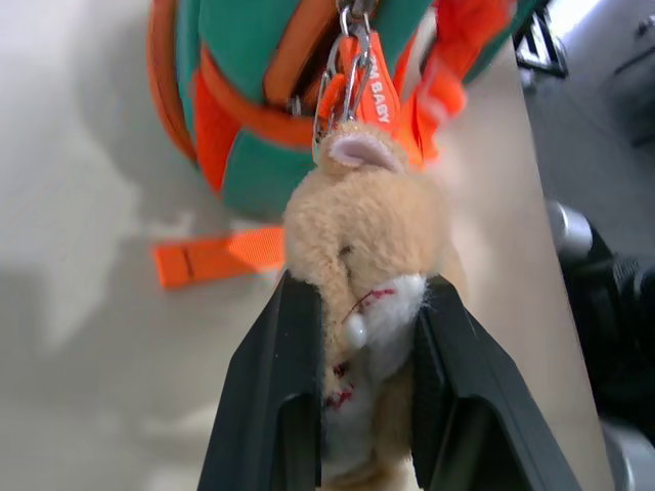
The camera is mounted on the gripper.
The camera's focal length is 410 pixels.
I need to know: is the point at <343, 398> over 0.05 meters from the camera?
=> Yes
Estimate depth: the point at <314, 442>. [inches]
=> 2.5
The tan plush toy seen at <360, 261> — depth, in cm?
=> 7.2
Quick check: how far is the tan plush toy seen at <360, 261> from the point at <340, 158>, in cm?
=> 2.2
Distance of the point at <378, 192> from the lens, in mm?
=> 75
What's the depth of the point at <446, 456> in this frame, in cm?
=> 6.7
